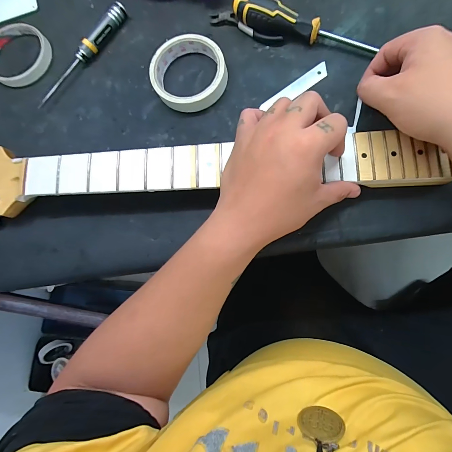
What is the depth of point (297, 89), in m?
0.331
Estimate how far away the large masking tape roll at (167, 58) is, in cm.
33.3
